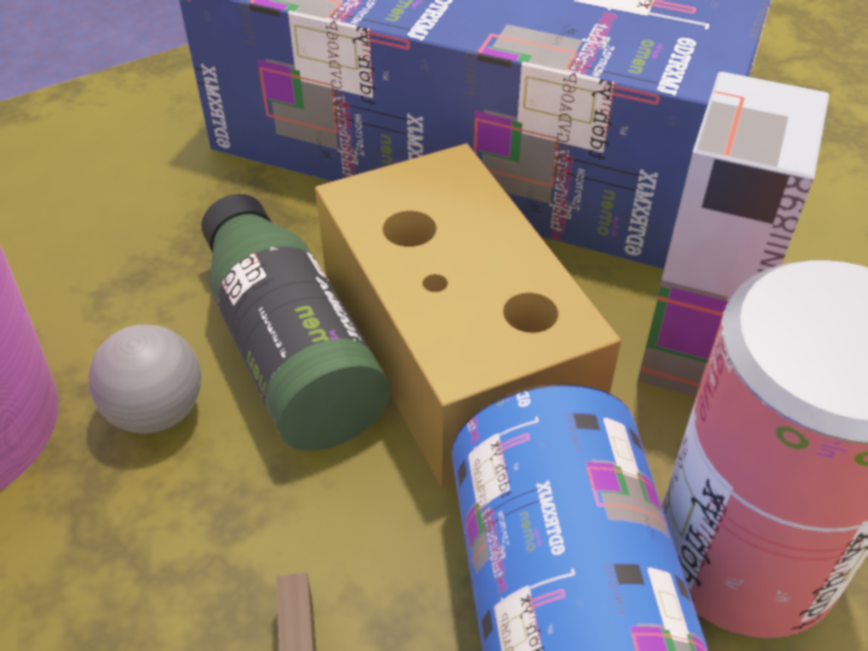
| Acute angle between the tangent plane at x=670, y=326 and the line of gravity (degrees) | 0 |
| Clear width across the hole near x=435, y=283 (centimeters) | 1 |
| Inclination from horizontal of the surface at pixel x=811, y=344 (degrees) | 0 |
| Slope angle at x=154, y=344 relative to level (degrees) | 22 |
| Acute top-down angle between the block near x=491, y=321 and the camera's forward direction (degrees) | 25 |
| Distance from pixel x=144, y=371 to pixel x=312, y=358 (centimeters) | 6 |
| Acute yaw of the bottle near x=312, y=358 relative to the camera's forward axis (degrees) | 27 |
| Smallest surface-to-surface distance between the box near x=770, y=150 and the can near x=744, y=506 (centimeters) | 4 |
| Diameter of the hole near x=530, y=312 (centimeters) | 2 |
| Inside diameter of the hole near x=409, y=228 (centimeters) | 2 |
